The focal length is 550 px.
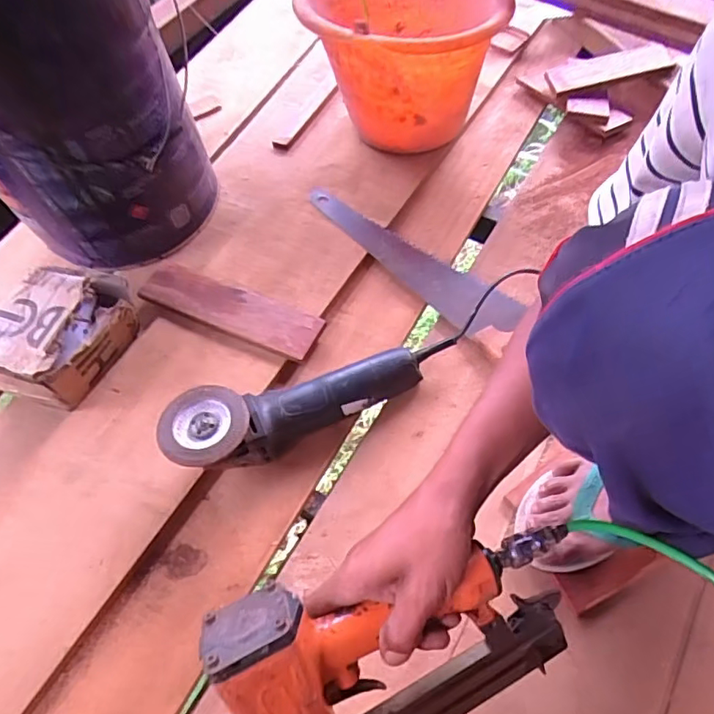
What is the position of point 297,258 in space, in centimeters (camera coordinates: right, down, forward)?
(-7.9, -13.5, 78.1)

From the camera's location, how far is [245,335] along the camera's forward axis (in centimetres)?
71.1

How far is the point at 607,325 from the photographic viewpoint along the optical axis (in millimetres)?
203

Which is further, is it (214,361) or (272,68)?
(272,68)

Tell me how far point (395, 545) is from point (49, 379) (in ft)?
1.50

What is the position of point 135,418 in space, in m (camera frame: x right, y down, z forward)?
(-0.257, 0.073, 0.673)

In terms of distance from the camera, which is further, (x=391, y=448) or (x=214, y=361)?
(x=214, y=361)

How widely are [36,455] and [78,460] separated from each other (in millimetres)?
50

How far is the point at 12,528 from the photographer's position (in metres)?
0.61

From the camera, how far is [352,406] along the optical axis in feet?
2.07

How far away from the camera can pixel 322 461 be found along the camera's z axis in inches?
25.21

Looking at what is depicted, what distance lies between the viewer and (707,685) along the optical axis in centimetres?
47.4

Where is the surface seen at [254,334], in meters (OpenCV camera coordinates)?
(-0.125, -0.027, 0.709)

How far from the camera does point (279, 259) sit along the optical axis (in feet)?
2.58

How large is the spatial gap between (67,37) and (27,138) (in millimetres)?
116

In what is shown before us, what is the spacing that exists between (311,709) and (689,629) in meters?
0.38

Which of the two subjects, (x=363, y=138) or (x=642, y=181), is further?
(x=363, y=138)

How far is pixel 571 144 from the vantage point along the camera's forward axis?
82.4cm

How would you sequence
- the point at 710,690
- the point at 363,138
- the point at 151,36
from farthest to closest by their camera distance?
the point at 363,138 → the point at 151,36 → the point at 710,690

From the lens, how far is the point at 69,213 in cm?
70.5

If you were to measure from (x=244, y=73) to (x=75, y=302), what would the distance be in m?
0.51

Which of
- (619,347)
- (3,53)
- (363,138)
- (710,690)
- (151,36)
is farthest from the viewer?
(363,138)

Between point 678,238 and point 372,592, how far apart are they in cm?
28.1
